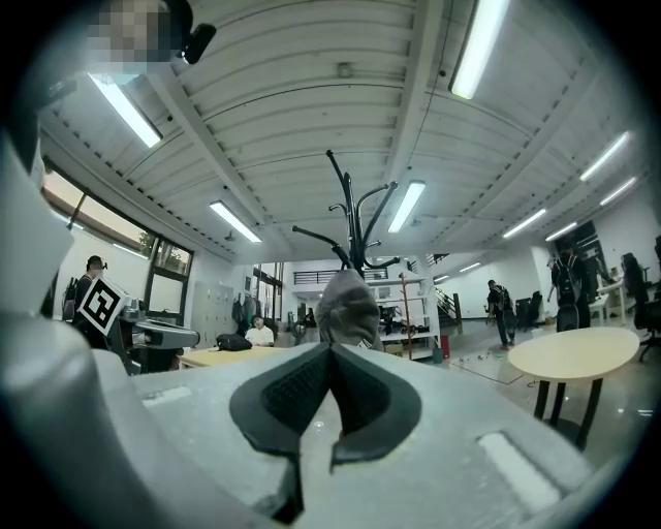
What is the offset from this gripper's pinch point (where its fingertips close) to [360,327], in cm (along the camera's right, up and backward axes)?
(6.9, -8.0, -21.9)

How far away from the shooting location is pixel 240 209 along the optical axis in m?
2.32

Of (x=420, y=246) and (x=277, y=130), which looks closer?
(x=277, y=130)

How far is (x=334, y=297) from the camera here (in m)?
0.32

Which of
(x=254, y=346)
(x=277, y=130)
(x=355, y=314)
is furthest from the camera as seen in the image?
(x=254, y=346)

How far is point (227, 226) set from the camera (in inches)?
109.68

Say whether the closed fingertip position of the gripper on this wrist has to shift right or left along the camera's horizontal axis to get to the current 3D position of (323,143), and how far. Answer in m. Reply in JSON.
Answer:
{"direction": "left", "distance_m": 0.087}

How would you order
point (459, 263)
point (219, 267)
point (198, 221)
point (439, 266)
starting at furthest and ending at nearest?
point (439, 266), point (459, 263), point (219, 267), point (198, 221)

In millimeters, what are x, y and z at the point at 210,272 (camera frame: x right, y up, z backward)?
(-3044, -141, -3293)

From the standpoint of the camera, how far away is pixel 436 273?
4.97m

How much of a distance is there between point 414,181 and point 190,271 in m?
4.59

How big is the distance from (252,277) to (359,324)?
5.44 metres

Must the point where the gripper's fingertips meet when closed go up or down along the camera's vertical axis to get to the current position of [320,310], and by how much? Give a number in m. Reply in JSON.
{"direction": "down", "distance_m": 0.039}

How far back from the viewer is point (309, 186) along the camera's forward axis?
200.5 cm

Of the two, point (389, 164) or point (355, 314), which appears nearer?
point (355, 314)

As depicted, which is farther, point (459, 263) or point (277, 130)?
point (459, 263)

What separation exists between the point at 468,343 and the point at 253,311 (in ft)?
20.01

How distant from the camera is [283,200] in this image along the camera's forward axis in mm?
2246

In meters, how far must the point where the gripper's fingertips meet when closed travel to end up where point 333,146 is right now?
1.91

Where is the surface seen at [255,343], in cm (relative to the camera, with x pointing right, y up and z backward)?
(-124.6, -124.7, -222.4)

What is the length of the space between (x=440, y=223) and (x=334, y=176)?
8.399 feet

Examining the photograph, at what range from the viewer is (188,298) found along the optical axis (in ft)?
8.83

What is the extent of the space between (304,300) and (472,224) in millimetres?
4957

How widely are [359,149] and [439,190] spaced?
1.47 m

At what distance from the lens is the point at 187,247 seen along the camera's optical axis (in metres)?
2.84

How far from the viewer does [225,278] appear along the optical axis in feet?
12.57

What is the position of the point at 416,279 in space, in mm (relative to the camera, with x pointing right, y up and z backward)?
(1994, -307, -3426)
